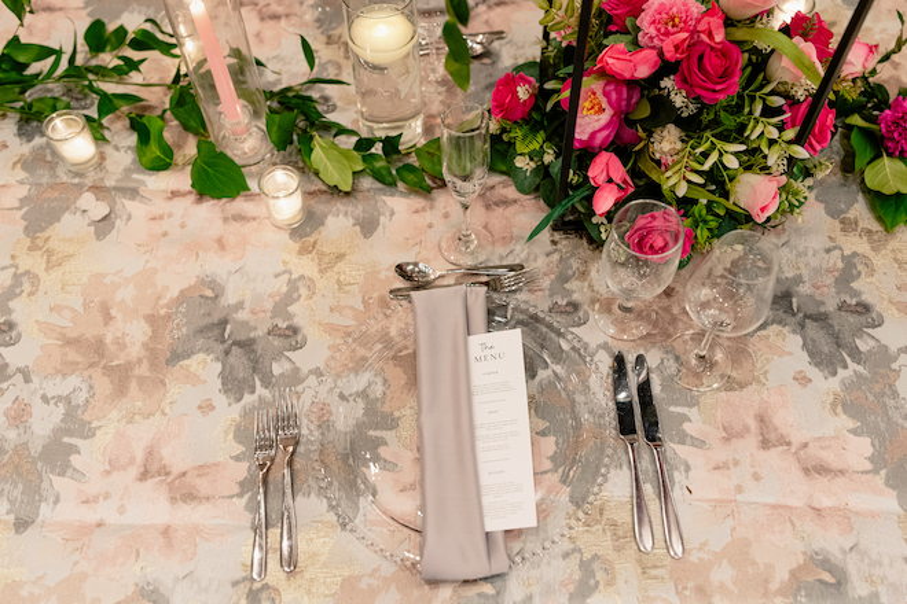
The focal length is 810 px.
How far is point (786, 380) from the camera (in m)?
0.933
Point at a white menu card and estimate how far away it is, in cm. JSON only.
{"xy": [502, 430], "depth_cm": 86.6}
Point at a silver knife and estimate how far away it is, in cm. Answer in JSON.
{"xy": [656, 449], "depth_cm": 87.3}
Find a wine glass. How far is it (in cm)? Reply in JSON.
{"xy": [724, 305], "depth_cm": 86.2}
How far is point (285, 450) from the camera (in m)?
0.888
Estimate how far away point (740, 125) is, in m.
0.921
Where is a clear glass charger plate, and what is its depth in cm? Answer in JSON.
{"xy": [392, 435], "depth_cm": 88.8}
